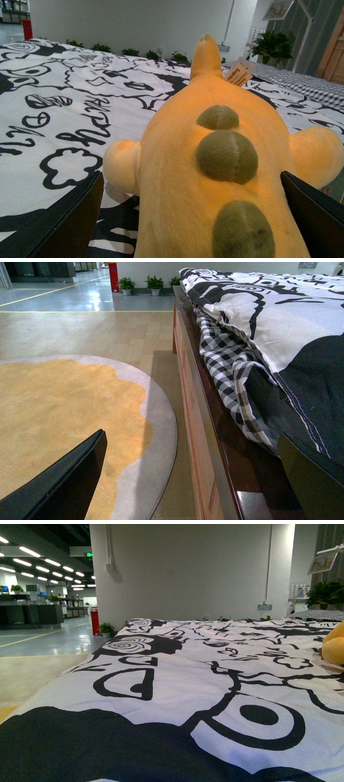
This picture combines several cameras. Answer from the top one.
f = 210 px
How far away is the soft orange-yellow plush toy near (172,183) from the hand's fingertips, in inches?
0.6 inches

